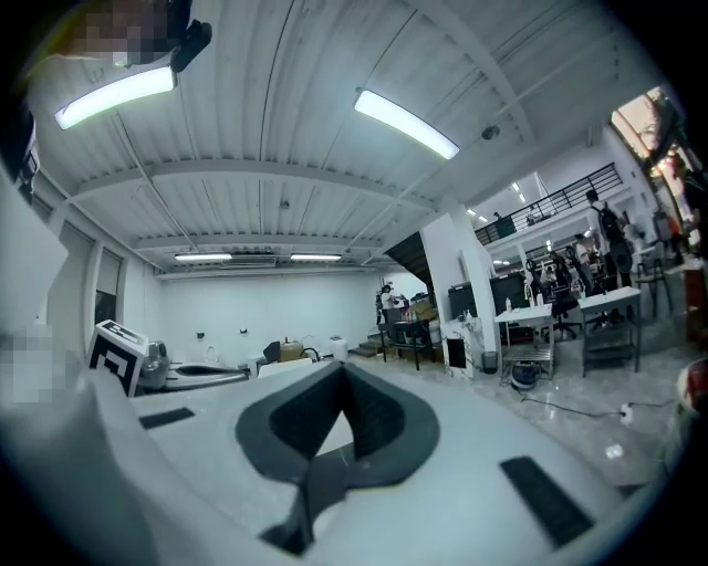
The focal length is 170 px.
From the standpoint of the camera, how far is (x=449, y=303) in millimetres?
2937

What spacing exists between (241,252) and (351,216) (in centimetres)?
258.1

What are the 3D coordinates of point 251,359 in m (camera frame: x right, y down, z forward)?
(-2.042, 1.664, 3.084)

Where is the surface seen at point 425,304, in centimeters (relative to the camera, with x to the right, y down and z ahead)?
(163.3, 48.0, 330.9)

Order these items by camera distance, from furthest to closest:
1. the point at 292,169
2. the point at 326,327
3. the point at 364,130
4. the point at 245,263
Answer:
1. the point at 326,327
2. the point at 245,263
3. the point at 292,169
4. the point at 364,130

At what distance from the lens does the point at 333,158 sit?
164.0cm

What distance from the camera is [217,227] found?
234.8cm

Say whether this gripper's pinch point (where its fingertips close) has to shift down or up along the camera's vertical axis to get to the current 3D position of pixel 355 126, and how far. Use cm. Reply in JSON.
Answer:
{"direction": "up", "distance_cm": 156.0}

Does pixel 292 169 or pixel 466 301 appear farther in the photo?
pixel 466 301

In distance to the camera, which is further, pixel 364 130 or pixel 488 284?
pixel 488 284

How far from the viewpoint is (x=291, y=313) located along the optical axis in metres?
4.229

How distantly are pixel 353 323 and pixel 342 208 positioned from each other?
3329 mm

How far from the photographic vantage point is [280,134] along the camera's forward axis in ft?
3.984

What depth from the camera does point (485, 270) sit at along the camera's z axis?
210.4cm

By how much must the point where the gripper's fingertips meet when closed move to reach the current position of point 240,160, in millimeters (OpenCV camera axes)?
(-1119, -1329, 1242)

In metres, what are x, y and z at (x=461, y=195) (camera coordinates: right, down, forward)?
(1.845, -1.405, 2.215)

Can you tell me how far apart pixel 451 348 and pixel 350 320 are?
3134 millimetres

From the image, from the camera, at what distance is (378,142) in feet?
4.844

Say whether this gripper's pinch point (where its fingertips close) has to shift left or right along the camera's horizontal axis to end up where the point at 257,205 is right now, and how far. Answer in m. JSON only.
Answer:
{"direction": "left", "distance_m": 1.309}

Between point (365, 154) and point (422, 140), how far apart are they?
0.675 metres

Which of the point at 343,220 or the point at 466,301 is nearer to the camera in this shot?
the point at 466,301

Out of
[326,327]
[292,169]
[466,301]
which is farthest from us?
[326,327]

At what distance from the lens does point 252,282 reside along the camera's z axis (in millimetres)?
4001

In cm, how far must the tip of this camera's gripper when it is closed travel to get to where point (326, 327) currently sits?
461.2

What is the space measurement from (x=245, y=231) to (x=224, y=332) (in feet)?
8.338

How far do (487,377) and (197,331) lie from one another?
5690 millimetres

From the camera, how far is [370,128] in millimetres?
1309
